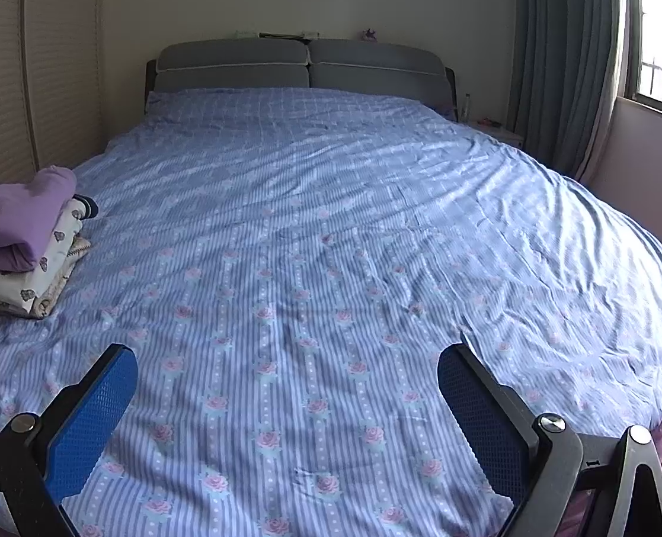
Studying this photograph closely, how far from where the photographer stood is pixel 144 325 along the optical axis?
15.82 inches

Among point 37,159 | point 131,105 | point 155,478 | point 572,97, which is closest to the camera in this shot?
point 155,478

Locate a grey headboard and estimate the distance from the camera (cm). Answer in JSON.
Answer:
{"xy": [301, 69], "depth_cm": 184.2}

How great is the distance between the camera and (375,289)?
0.511 m

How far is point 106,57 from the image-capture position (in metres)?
1.754

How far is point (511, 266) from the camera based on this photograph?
59.1 cm

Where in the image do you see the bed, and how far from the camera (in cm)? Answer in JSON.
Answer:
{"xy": [322, 256], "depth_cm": 55.9}

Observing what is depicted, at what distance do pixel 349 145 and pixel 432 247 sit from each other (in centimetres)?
60.2

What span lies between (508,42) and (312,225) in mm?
2581

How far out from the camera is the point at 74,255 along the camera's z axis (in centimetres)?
48.5

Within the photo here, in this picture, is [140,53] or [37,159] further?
[140,53]

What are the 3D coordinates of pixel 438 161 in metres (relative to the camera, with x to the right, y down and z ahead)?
(0.331, -0.315, 1.040)

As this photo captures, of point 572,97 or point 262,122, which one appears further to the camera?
point 572,97

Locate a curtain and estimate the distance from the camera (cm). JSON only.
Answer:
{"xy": [559, 13], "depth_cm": 153.5}

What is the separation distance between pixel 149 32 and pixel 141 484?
2.449 m

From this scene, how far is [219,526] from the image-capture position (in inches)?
9.58

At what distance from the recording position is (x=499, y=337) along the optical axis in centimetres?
44.2

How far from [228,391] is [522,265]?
1.729 feet

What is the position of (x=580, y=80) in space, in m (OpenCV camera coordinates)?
(1.472, -1.011, 1.514)

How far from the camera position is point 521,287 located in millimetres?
541
